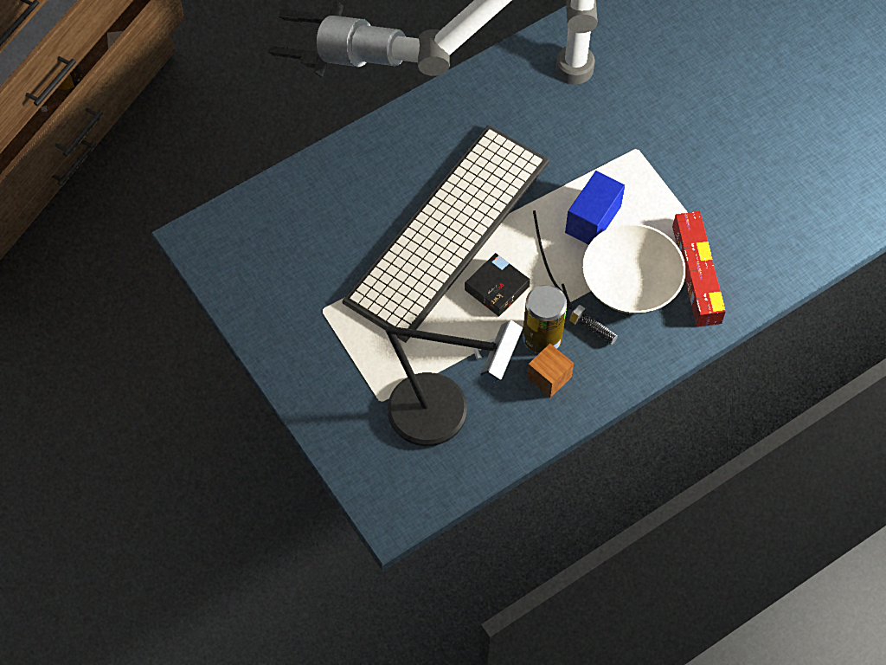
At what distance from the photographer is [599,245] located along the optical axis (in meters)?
2.797

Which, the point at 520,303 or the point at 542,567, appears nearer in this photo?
the point at 520,303

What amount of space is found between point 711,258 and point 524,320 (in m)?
0.345

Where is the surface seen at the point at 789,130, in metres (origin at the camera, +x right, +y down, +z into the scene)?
(0.616, -0.359, 2.956)

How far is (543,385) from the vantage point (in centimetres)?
269.5

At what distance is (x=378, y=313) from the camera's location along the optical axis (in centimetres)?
276.3

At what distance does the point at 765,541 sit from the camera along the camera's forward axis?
2.665 metres

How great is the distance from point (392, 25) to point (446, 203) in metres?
1.077

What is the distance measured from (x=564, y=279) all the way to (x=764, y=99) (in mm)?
527

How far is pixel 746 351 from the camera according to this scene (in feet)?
11.245

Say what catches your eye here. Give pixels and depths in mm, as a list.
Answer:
- block (594, 207): 2794 mm
- can (543, 318): 2638 mm

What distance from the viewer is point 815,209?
2878 mm

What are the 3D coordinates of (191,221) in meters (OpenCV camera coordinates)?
(-0.433, -0.191, 2.865)

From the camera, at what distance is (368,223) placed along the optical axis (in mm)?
2863

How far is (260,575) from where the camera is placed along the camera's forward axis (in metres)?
3.199

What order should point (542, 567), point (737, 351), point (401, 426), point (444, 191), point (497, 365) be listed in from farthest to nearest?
point (737, 351), point (542, 567), point (444, 191), point (401, 426), point (497, 365)

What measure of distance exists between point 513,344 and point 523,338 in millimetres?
328

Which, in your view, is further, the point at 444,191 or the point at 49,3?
the point at 49,3
